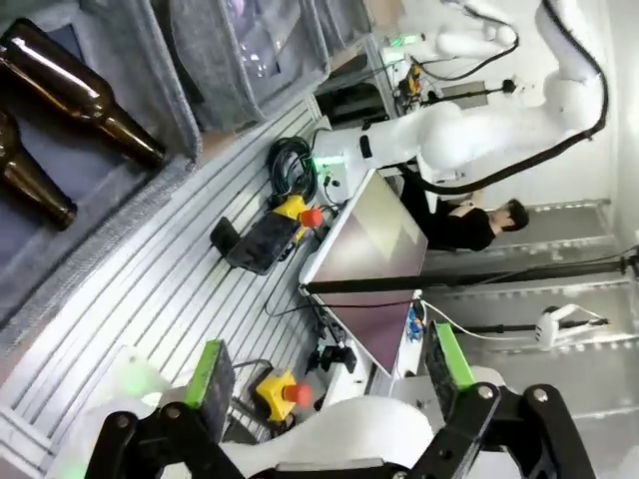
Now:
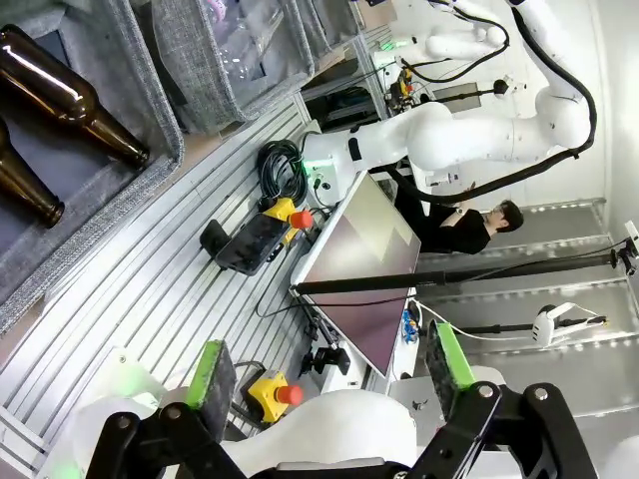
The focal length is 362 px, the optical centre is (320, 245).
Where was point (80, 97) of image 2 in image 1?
[96, 95]
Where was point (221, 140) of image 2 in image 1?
[235, 137]
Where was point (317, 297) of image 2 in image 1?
[326, 297]
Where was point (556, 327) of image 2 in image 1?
[559, 329]
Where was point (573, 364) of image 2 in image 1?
[574, 364]
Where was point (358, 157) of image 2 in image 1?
[369, 154]
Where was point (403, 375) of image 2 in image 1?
[407, 373]
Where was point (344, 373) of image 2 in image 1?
[351, 371]
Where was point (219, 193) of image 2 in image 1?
[229, 190]
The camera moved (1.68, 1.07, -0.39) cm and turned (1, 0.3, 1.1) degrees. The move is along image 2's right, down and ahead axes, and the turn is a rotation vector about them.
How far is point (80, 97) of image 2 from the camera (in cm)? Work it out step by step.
In image 1: (96, 95)
Lens distortion: too large to triangulate
Depth ≈ 23.1 cm
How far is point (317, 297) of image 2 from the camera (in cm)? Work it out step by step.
In image 1: (326, 297)
Lens distortion: small
With the camera's turn undone = (326, 297) rotated by (-1, -0.3, -1.1) degrees = (325, 303)
Disparity in x = 325 - 317 = 8 px, too small to triangulate
Depth ≈ 82.1 cm
